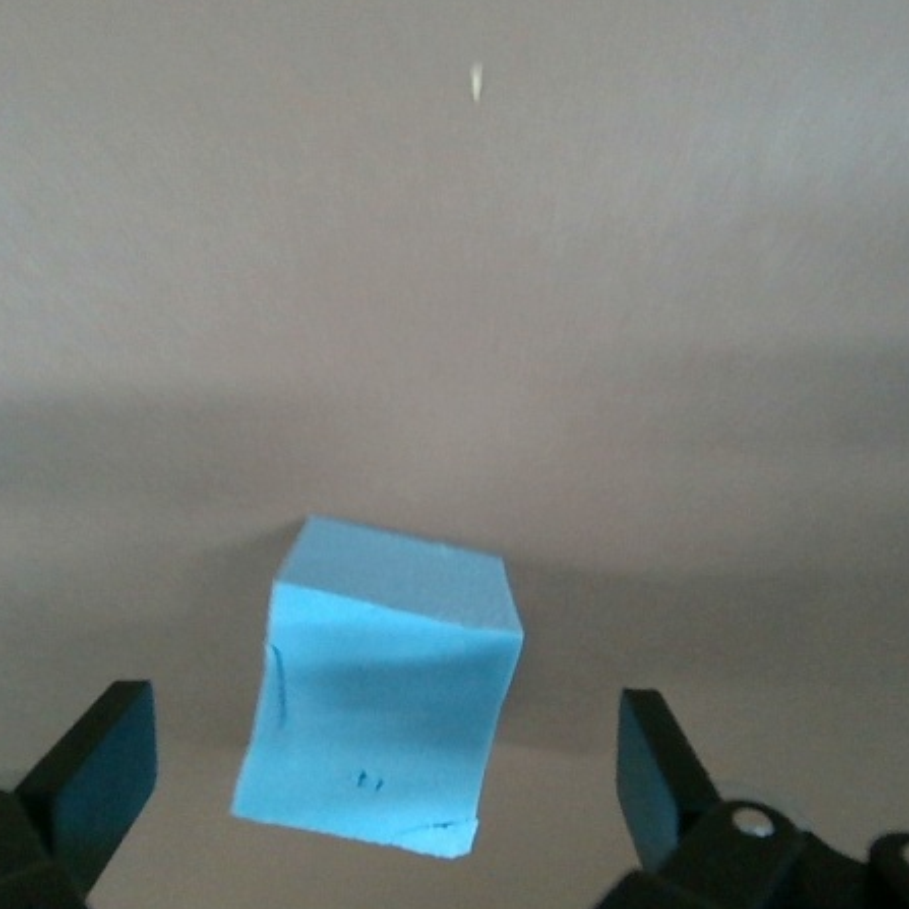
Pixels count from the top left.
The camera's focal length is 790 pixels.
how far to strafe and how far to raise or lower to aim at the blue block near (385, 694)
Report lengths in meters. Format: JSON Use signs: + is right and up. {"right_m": -0.001, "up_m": 0.003}
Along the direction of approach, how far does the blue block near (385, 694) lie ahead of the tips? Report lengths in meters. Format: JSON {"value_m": 0.012}
